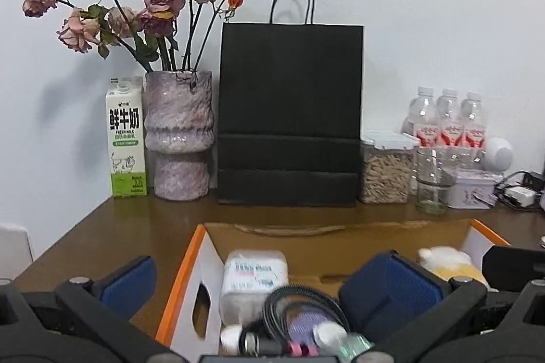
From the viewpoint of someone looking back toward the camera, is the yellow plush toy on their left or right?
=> left
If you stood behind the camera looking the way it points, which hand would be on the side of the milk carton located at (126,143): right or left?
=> left
